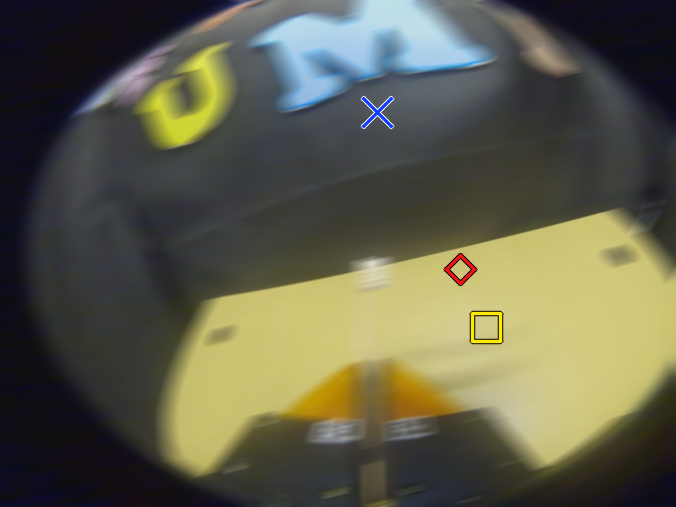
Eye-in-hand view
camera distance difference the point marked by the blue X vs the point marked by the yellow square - 11.4 cm
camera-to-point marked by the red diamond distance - 30.6 cm
